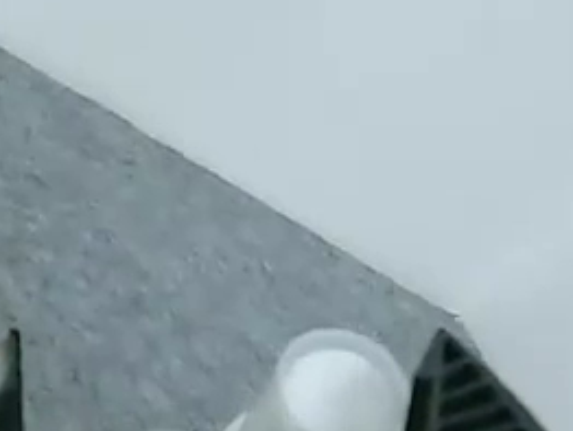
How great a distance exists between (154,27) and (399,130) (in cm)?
21.3

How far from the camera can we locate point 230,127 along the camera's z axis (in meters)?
0.694

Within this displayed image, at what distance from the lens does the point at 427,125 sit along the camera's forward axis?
747mm

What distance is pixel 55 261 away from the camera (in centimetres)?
48.2

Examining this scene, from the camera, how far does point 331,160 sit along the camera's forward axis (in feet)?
2.450

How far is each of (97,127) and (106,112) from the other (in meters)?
0.021

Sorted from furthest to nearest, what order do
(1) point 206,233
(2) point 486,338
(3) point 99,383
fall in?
(2) point 486,338
(1) point 206,233
(3) point 99,383

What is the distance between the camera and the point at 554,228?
89.1cm

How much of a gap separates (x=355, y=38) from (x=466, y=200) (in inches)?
8.45

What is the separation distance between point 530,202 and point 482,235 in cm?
4.7

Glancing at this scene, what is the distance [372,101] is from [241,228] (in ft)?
0.443

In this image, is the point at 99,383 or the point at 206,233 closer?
the point at 99,383

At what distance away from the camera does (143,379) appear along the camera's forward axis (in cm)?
47.1

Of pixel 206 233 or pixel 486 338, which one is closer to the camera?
pixel 206 233

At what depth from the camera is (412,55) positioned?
2.276 ft

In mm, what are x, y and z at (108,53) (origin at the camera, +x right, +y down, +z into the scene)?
(-113, -104, 623)

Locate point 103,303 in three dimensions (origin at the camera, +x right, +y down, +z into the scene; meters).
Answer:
(-0.091, 0.044, 0.489)

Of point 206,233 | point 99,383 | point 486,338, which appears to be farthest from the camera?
point 486,338

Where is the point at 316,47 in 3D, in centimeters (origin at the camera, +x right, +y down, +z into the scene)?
(1.9, -11.1, 66.3)

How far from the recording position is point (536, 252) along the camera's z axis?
0.909 metres

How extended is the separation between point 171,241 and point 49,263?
0.122 metres

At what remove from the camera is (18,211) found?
0.488m
